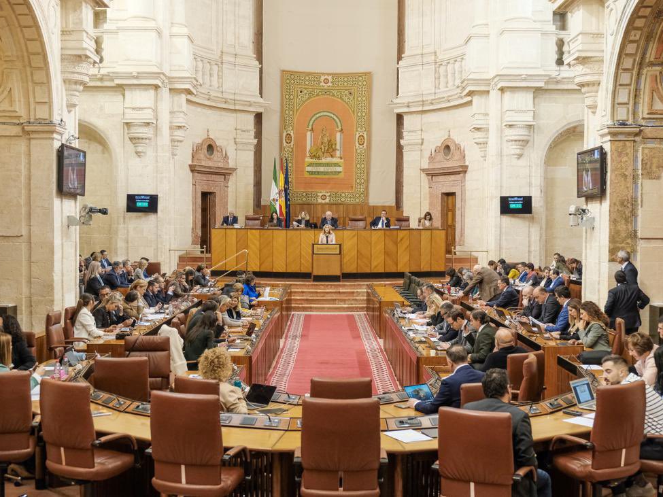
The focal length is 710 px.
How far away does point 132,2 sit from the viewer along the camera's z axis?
1762 cm

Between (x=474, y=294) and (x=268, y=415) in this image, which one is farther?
(x=474, y=294)

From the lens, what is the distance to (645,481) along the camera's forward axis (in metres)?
4.82

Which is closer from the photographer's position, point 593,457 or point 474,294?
point 593,457

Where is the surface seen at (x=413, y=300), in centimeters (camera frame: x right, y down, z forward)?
(149, 94, 1296)

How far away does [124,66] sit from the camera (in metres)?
17.4

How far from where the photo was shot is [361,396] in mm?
5025

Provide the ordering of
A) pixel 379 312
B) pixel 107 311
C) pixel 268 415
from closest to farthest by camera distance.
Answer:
pixel 268 415 → pixel 107 311 → pixel 379 312

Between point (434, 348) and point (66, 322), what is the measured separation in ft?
15.0

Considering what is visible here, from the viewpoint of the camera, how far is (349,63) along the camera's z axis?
23.1 m

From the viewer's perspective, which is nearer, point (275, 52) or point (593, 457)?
point (593, 457)

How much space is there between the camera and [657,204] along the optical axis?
397 inches

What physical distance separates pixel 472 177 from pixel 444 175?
4.52 feet

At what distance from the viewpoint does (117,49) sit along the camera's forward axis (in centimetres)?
1757

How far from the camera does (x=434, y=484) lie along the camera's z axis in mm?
4474

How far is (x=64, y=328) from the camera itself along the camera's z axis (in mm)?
8851

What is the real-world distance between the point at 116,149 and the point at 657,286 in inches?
513

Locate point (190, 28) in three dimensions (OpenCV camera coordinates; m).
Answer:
(-4.02, -6.25, 20.25)

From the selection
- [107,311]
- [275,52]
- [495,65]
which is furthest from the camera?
[275,52]

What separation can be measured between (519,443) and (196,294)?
32.0 feet

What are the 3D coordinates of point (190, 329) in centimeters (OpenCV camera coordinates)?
(-160, 91, 804)

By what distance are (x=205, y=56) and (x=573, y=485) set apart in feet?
59.8

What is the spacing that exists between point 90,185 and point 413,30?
10916 mm
